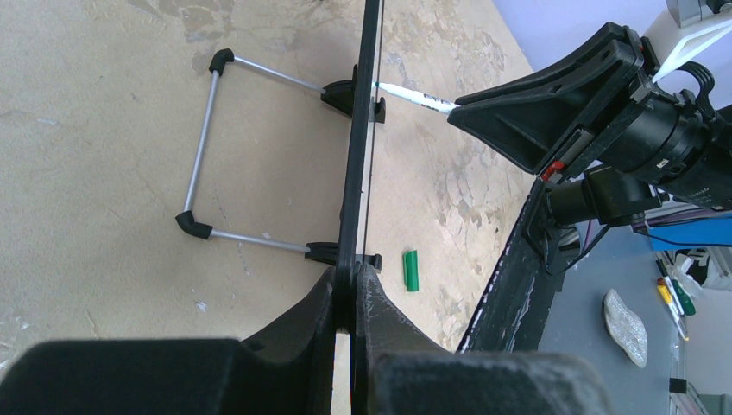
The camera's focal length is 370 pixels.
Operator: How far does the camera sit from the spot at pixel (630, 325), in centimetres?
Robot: I'd say 65.0 cm.
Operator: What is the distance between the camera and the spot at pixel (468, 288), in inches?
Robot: Estimated at 17.1 in.
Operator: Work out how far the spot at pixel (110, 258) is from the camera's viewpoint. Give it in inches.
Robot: It's 9.1 in away.
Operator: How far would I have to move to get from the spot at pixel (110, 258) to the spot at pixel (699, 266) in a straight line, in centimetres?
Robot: About 121.8 cm.
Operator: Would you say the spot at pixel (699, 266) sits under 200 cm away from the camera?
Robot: Yep.
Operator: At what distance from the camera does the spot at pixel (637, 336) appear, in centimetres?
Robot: Close to 65.6 cm.
